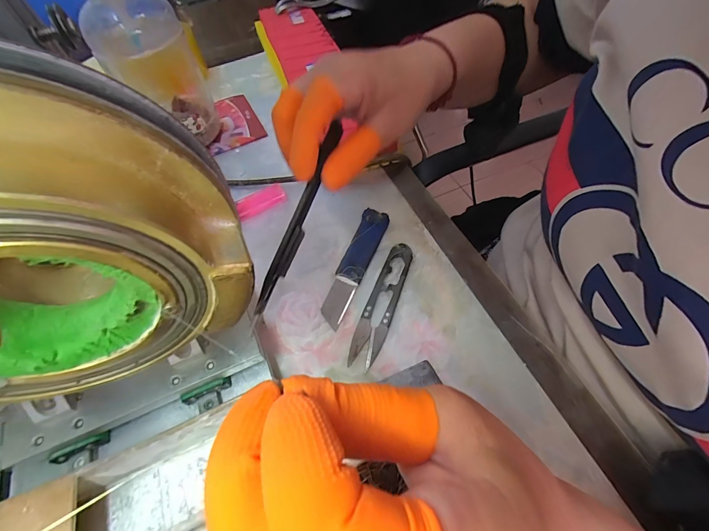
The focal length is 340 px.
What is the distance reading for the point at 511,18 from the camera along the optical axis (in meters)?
0.263

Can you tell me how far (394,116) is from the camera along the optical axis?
8.25 inches

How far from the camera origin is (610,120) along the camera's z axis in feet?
0.607

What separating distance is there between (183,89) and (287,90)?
0.813 ft

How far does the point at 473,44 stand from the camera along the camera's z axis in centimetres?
25.1

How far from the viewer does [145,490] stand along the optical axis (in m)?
0.182

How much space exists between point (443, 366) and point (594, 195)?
137 millimetres

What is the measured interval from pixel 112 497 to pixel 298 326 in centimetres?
13.6

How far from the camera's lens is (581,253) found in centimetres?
20.8

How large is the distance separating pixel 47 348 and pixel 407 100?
0.682 feet

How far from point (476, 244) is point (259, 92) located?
0.355 m

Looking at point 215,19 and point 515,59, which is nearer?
point 515,59

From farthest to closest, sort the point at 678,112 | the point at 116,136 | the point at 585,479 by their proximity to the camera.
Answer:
the point at 585,479, the point at 678,112, the point at 116,136

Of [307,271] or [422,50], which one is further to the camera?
[307,271]

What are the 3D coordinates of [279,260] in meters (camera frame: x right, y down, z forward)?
(-0.045, -0.003, 0.204)

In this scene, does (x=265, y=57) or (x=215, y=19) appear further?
(x=215, y=19)

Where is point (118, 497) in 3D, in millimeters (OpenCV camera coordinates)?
(-124, 123, 181)

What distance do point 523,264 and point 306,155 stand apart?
0.219 m

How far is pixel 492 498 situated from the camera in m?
0.076

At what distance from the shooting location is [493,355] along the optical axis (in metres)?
0.232

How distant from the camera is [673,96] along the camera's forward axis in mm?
145

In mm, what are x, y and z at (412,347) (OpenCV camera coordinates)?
(40, 58, 240)

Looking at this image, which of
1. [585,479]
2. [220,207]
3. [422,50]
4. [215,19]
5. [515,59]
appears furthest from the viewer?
[215,19]
